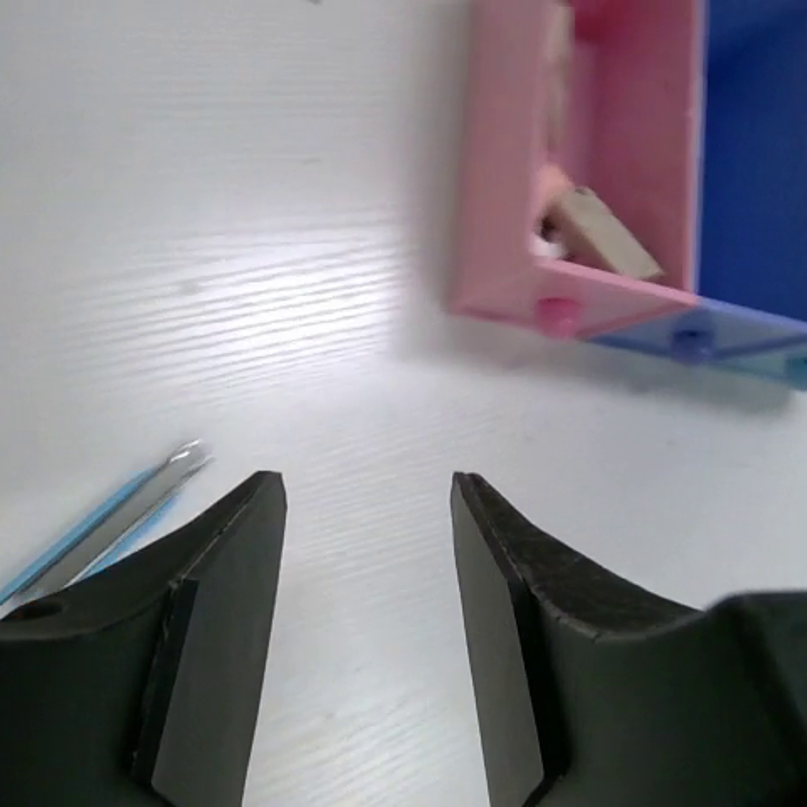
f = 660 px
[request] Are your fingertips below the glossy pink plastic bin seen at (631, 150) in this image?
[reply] Yes.
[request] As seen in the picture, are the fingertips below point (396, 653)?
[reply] No.
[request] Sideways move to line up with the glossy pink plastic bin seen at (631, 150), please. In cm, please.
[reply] Around 12.1 cm right.
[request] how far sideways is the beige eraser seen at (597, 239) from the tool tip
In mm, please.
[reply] Should be 96 mm right.
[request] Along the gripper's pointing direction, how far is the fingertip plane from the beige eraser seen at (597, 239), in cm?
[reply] That'd be 15.5 cm.
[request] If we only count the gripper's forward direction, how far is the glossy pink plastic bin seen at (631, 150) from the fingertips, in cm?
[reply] 21.2 cm along the approach axis.
